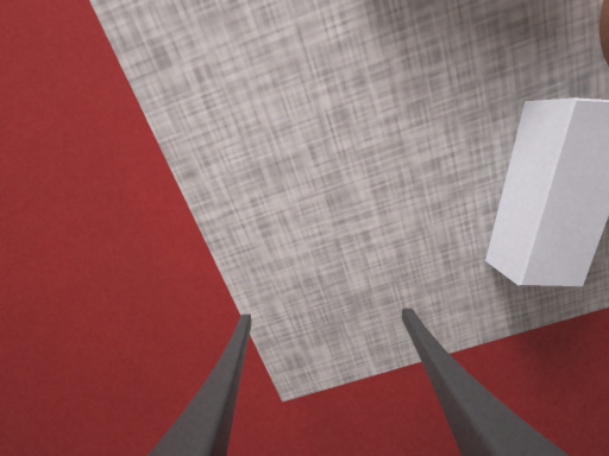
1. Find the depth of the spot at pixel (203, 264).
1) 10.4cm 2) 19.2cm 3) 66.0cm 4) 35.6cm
2)
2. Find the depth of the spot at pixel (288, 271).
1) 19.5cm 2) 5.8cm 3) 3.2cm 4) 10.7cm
1)
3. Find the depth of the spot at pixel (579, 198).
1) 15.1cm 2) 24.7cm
1)
